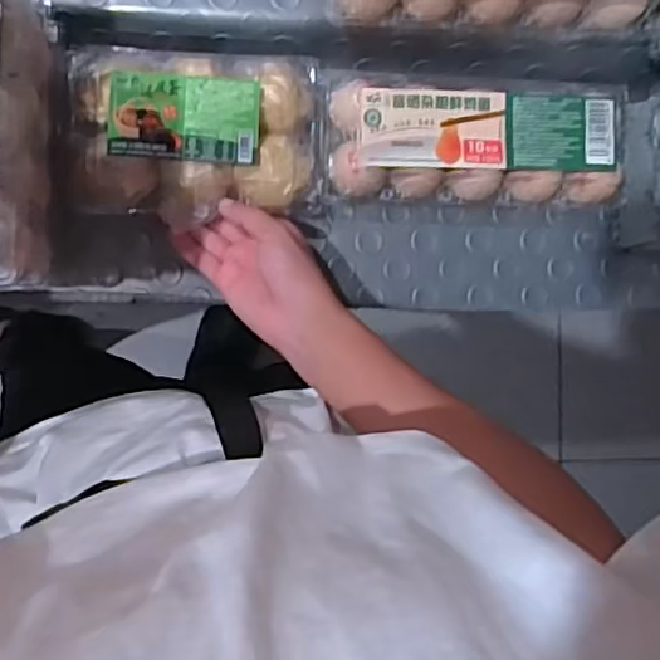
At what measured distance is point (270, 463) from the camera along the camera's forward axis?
1.072 feet

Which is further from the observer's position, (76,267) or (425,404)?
(76,267)

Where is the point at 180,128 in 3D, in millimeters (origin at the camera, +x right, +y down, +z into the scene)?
(-101, -136, 491)

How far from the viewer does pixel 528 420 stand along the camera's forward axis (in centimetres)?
135.2

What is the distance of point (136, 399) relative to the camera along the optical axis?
1.594 feet

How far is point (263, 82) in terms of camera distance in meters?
0.512

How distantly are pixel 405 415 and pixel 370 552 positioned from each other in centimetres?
17.9

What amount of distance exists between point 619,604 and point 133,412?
1.032ft

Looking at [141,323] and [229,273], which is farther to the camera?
[141,323]

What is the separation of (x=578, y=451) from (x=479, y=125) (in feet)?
3.769

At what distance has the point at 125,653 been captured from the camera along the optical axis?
0.739ft

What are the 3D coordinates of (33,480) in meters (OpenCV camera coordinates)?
(-0.177, 0.089, 0.441)

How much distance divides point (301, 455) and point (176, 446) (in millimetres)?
115

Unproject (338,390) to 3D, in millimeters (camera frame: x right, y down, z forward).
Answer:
(5, 37, 477)

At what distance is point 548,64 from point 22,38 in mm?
392

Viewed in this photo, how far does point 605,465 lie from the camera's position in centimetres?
156.4

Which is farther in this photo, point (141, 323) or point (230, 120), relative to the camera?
point (141, 323)

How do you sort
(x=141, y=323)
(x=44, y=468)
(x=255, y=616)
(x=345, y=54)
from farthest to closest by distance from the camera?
(x=141, y=323)
(x=345, y=54)
(x=44, y=468)
(x=255, y=616)

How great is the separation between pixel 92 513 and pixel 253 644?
0.152 meters

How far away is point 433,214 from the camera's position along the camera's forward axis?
59.4 cm

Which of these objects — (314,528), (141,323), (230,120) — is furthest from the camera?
(141,323)

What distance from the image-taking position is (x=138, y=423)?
457 millimetres

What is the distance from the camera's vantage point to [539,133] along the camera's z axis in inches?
21.29
